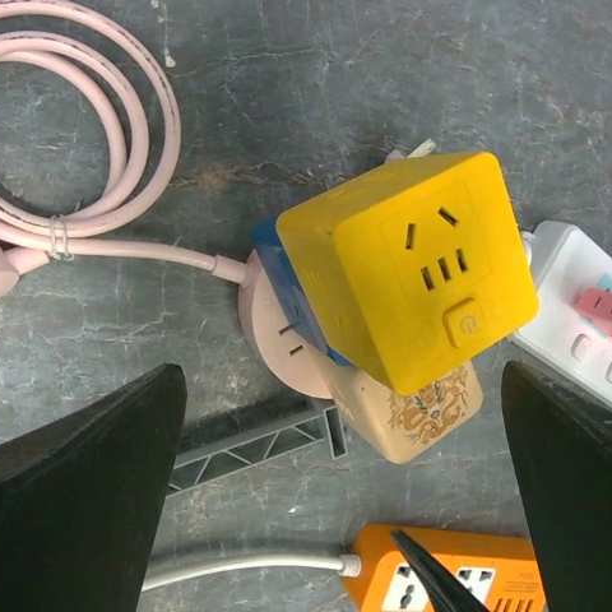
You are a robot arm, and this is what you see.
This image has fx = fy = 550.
[request] Which side edge of the image, right or left, would the white power strip located at column 574, row 267 reach if pushed sideways along the longest route out?
[reply] left
[request] If you covered the half of the photo that does show the white power strip located at column 574, row 267, which half would stay visible, right or left?
[reply] left
[request] If the robot's rightward approach in the camera view was meant to end in line with the grey bracket located at column 209, row 462, which error did it make, stopped short or overshot?
[reply] overshot
[request] When the yellow cube adapter located at column 400, row 242 is pulled away from the grey bracket located at column 209, row 462, which side of the yellow cube adapter located at column 400, row 242 goes first, right or left?
[reply] right
[request] In pixel coordinates where y counts downward from the top row, which of the grey bracket located at column 209, row 462 or the yellow cube adapter located at column 400, row 242 has the smaller y value?
[reply] the yellow cube adapter
[request] Which side of the image centre is crowded by the yellow cube adapter located at column 400, row 242, right or left?
[reply] right
